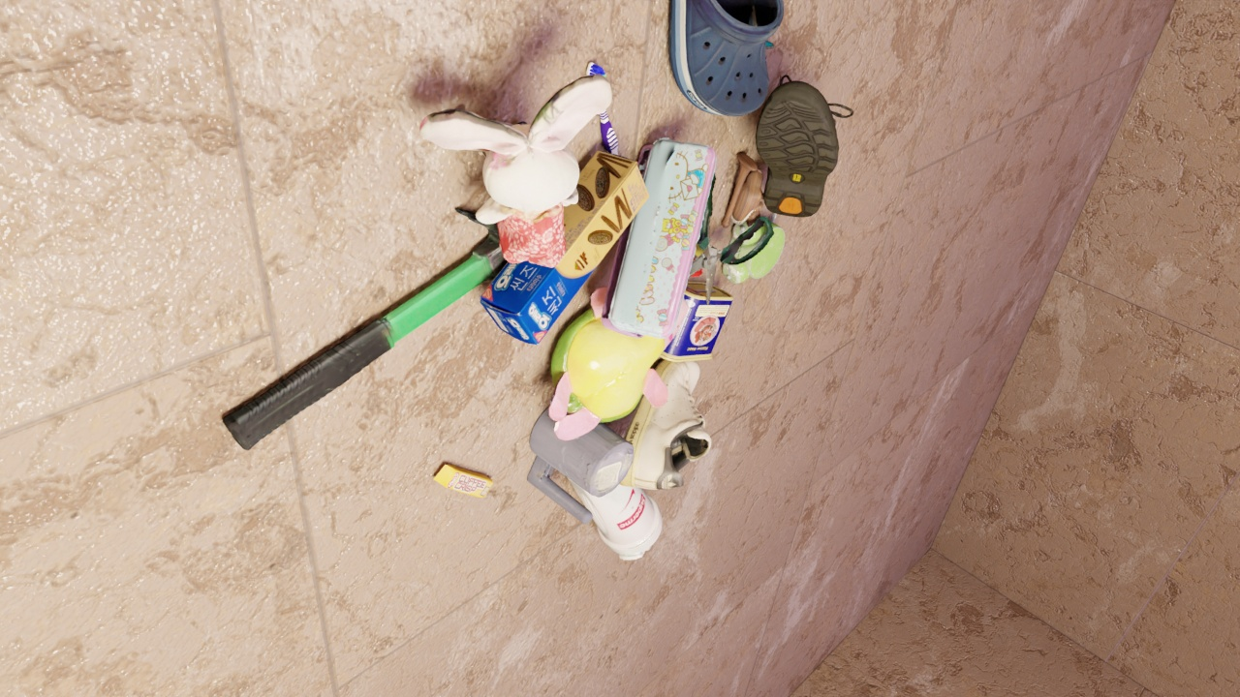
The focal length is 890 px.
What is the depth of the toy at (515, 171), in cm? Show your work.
Edge pixels: (555, 93), (554, 268)
Actual size across the view ≈ 15.1 cm
Apparent size = √((555 − 554)² + (268 − 93)²) = 175 px
Distance = focal length × actual size / apparent size = 890 × 15.1 / 175 = 76.8 cm
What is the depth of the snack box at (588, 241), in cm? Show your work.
Edge pixels: (633, 161), (502, 332)
Actual size across the view ≈ 21.3 cm
Apparent size = √((633 − 502)² + (332 − 161)²) = 215 px
Distance = focal length × actual size / apparent size = 890 × 21.3 / 215 = 88.2 cm
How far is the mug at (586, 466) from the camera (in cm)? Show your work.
Edge pixels: (535, 422), (619, 484)
Actual size across the view ≈ 12.9 cm
Apparent size = √((619 − 535)² + (484 − 422)²) = 104 px
Distance = focal length × actual size / apparent size = 890 × 12.9 / 104 = 110.4 cm
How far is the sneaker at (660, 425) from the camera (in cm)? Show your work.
Edge pixels: (674, 362), (664, 489)
Actual size across the view ≈ 17.1 cm
Apparent size = √((674 − 664)² + (489 − 362)²) = 127 px
Distance = focal length × actual size / apparent size = 890 × 17.1 / 127 = 119.8 cm
